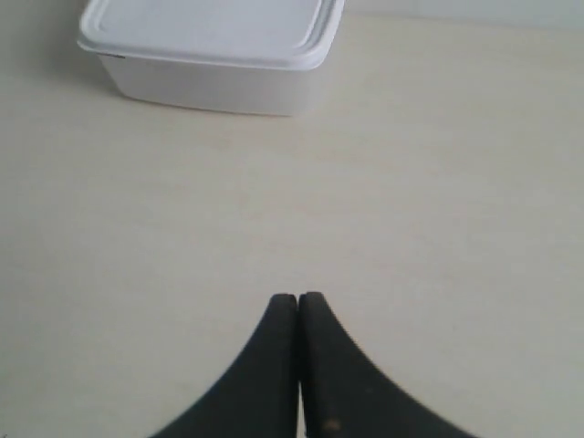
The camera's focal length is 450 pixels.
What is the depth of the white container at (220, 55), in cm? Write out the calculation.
Real size ≈ 16.5 cm
Opposite edges: (99, 57), (326, 57)
Size in the image = 326 - 99 = 227 px
Distance = focal length * real size / size in the image = 450 * 16.5 / 227 = 32.7 cm
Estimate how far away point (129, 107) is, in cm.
37.6
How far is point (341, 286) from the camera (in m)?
0.287
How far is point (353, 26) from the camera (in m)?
0.397
